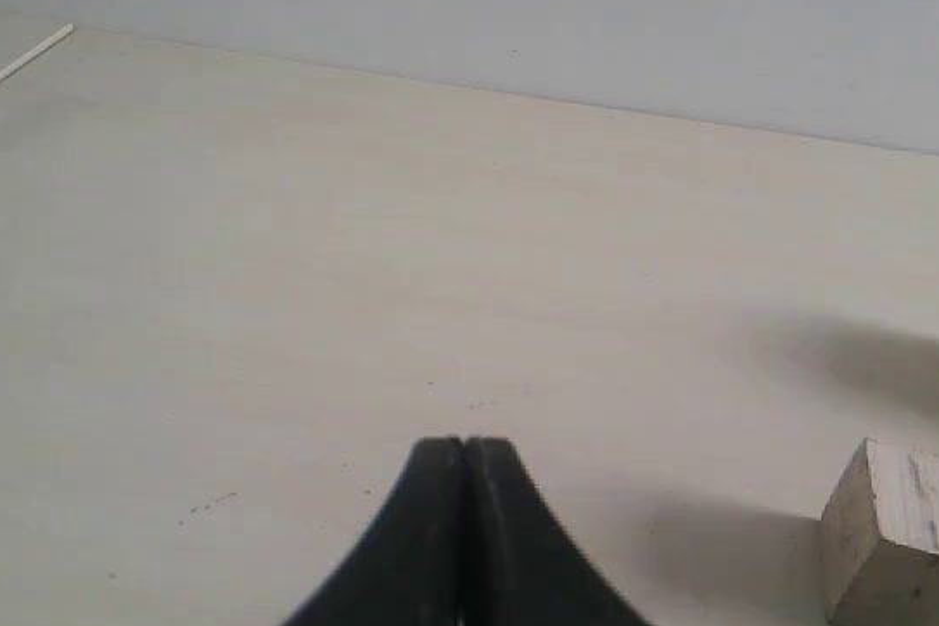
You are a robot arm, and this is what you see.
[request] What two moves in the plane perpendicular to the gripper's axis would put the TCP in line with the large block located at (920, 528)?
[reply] 15.2 cm right / 10.9 cm down.
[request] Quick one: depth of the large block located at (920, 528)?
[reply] About 28.9 cm.
